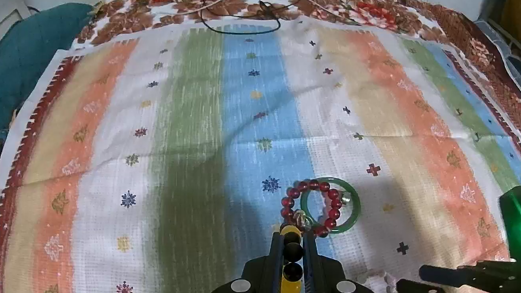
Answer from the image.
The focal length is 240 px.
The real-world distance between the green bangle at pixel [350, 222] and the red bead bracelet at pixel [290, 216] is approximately 7.4 cm.
